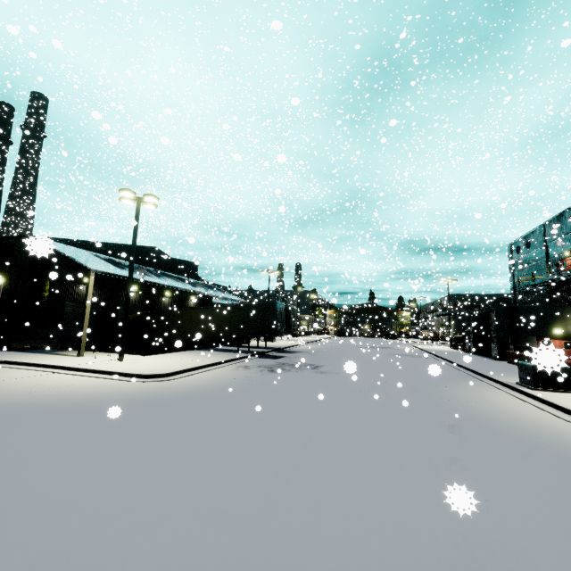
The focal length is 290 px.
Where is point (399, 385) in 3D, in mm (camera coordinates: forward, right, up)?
(8836, 3521, -3106)

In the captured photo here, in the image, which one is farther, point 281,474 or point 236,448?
point 236,448

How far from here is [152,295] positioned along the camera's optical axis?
31.2 meters

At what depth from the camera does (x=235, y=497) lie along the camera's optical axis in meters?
4.41

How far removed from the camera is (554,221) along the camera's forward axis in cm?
3067

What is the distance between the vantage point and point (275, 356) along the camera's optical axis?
24234 millimetres

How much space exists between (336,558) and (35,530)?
12.3 ft

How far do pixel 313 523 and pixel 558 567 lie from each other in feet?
9.33

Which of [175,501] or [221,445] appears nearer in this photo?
[175,501]

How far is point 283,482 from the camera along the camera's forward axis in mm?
4891

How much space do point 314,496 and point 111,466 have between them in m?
3.69

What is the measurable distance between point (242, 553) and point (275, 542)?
1.38 feet

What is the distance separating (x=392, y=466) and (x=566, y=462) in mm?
3914

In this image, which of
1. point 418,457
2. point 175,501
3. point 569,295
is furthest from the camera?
point 569,295

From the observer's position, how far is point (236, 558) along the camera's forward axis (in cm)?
327

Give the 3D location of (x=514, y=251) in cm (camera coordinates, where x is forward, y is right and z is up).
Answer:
(3928, 3149, 473)

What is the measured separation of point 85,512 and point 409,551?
430cm

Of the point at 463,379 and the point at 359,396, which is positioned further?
the point at 463,379

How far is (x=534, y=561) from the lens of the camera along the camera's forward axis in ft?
11.1

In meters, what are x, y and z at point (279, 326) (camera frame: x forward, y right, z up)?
(23.23, -0.47, -3.38)

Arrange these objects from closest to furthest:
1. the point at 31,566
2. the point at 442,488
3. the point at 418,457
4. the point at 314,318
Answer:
the point at 31,566
the point at 442,488
the point at 418,457
the point at 314,318

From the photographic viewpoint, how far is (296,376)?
15258 mm

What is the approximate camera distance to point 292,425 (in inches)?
305
